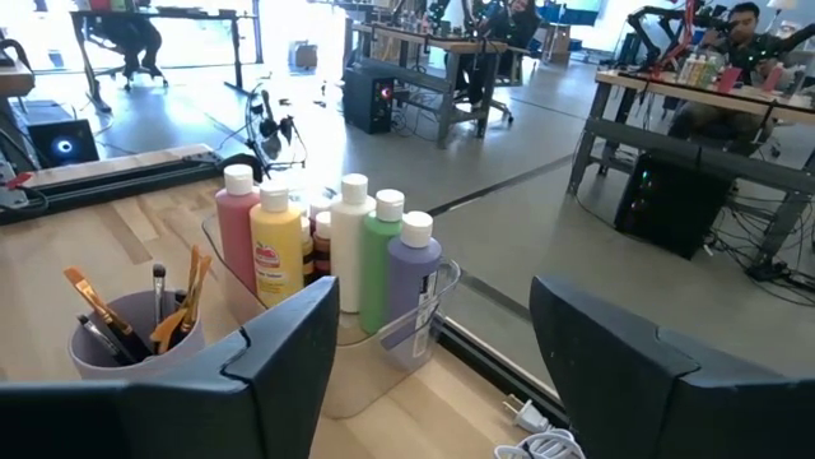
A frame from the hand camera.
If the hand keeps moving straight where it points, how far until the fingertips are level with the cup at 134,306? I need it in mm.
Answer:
169 mm or so.
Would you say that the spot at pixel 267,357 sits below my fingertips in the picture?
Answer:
Yes.
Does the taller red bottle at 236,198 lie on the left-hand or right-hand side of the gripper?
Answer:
Left!
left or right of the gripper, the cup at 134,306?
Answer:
I'm going with left.
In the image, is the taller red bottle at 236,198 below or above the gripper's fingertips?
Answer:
The taller red bottle at 236,198 appears above the gripper's fingertips in the image.
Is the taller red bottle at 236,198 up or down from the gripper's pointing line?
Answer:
Shift down.
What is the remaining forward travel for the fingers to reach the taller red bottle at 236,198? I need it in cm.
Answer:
That'd be 30.8 cm.
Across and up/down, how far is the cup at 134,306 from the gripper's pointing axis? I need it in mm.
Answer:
Shift 213 mm left and 107 mm down.
